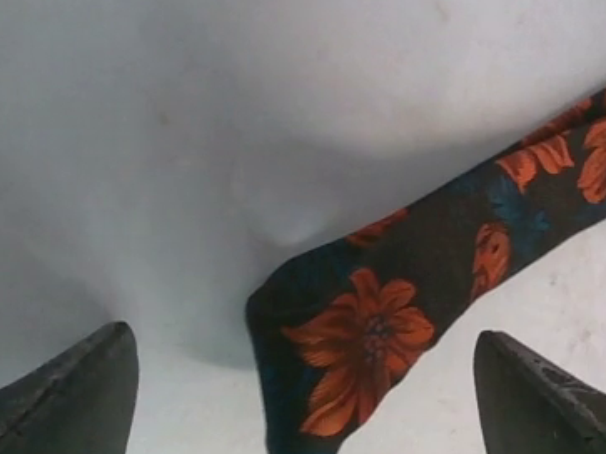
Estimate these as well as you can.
From the viewpoint of this photo, point column 363, row 204 is 0.184m away.
Point column 94, row 324 sits deeper in the scene than point column 34, row 378, by 0.037m.
Point column 540, row 277 has a depth from the camera of 0.228m.
Point column 9, row 249 has a depth from the camera of 0.138m.
